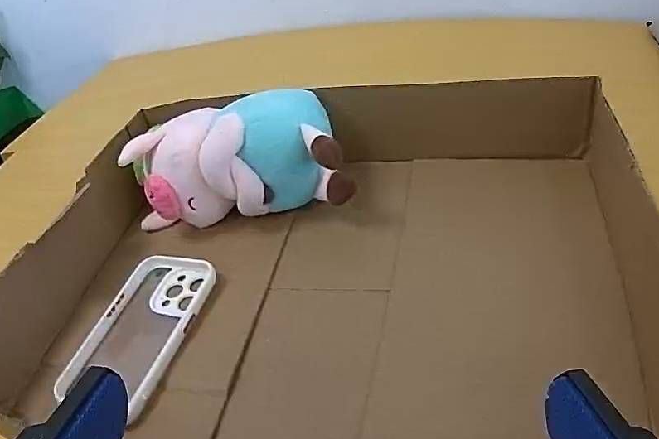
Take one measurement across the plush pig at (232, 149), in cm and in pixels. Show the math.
Physical size ≈ 9.0 cm
Edge pixels: (225, 106), (243, 215)
Apparent size = √((243 − 225)² + (215 − 106)²) = 110 px
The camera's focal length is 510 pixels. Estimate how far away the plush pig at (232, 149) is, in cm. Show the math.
Depth = focal length × physical size ÷ apparent size = 510 × 9.0 ÷ 110 = 41.7 cm
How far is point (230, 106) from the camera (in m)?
0.406
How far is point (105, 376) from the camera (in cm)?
9.9
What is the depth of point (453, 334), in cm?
31.4
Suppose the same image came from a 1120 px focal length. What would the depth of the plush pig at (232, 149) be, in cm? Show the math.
Depth = focal length × physical size ÷ apparent size = 1120 × 9.0 ÷ 110 = 91.6 cm
